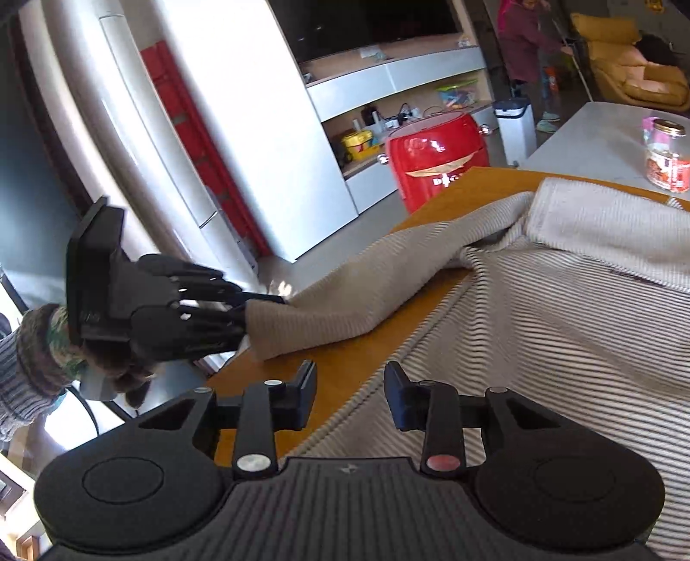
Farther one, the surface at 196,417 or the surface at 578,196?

The surface at 578,196

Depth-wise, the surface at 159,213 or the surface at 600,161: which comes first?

The surface at 600,161

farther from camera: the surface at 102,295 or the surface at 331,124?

The surface at 331,124

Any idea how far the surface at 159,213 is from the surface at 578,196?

Roughly 116.8 centimetres

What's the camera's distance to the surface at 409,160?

Roughly 70.6 centimetres

